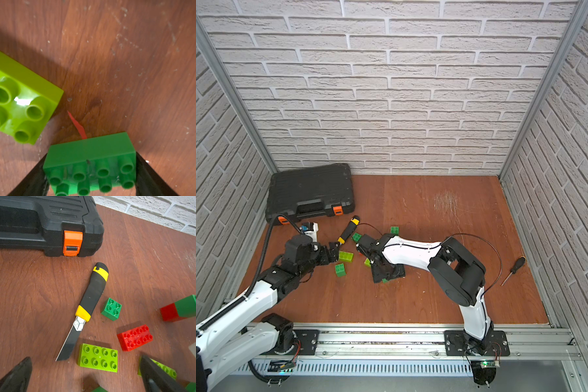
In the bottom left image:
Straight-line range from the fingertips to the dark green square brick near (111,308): 134 mm.
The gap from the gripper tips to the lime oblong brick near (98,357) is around 93 mm.
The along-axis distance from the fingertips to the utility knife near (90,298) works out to 134 mm.
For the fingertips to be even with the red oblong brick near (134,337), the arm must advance 94 mm.
